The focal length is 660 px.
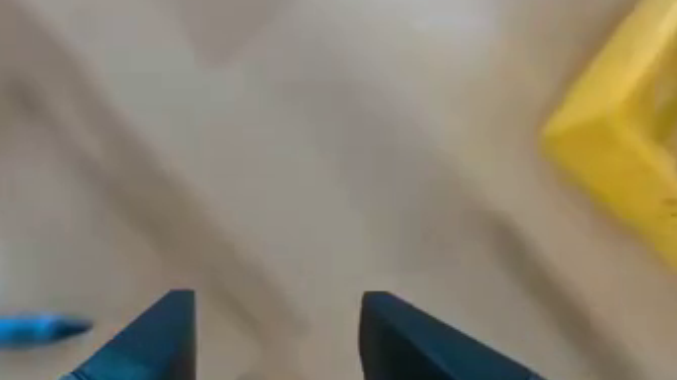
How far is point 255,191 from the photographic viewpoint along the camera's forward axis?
21.2 cm

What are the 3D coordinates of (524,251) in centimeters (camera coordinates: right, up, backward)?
(6.2, -2.1, -23.9)

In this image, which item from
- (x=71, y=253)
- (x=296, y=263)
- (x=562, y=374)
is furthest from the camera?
(x=562, y=374)

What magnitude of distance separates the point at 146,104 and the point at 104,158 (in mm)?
22

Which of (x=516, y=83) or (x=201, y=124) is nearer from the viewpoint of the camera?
(x=201, y=124)

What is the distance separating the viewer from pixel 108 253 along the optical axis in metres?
0.196

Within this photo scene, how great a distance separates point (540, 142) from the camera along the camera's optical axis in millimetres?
243

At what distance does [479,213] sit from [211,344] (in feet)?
0.331

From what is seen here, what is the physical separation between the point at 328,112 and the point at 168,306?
0.134m

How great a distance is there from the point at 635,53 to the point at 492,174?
5.6 centimetres

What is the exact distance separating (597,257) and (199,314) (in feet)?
0.462

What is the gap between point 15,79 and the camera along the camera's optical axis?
0.627 ft

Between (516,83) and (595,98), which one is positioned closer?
(595,98)

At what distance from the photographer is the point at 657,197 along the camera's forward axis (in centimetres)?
21.4

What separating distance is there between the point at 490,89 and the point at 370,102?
43 millimetres

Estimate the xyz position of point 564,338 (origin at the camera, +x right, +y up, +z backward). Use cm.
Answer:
(7.7, -5.2, -24.1)

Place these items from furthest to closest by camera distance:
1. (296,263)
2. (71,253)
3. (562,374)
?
(562,374) → (296,263) → (71,253)

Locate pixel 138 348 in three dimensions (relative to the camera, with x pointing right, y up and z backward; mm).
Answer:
(-25, -20, -79)

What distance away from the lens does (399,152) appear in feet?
0.746

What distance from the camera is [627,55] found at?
0.715ft

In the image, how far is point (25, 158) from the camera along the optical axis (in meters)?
0.191

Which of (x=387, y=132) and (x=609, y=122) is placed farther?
(x=387, y=132)

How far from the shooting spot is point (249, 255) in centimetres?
21.0
